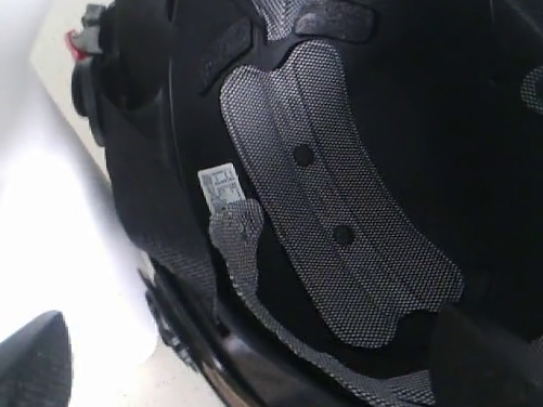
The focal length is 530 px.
Query: What depth would a depth sensor at the camera report for the black helmet at <340, 126>? I need it in cm. Write "NOT_FOUND" for anything that's not in the picture.
Result: 30.7
